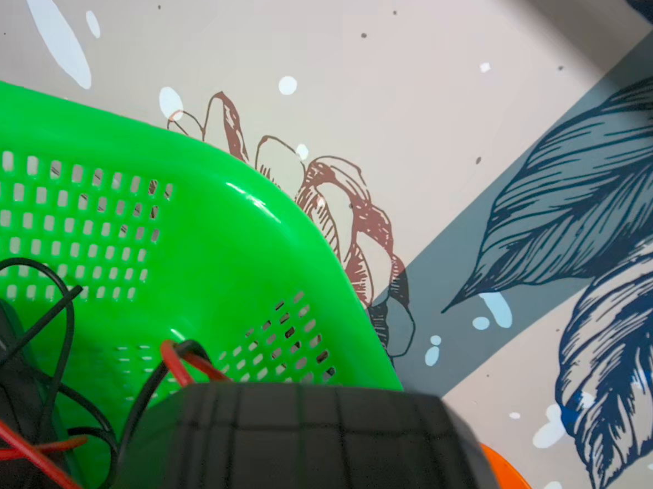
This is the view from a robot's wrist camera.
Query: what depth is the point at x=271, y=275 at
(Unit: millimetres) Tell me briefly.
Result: It's 174 mm away.
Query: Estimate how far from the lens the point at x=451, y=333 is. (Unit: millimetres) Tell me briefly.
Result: The depth is 271 mm.
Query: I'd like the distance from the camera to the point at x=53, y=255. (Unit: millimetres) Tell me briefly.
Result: Roughly 152 mm from the viewpoint.
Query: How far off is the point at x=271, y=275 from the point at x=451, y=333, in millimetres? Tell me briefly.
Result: I'd say 156 mm.
